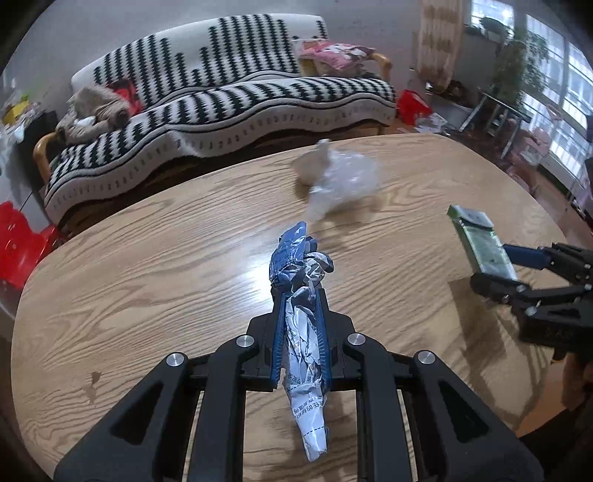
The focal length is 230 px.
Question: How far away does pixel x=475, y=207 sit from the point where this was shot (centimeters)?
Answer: 29.5

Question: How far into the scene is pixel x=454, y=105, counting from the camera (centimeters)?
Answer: 169.0

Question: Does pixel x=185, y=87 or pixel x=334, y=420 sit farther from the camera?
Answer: pixel x=185, y=87

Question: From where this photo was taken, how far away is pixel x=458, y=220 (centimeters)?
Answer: 16.8

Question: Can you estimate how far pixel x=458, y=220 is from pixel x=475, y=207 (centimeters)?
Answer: 20.3

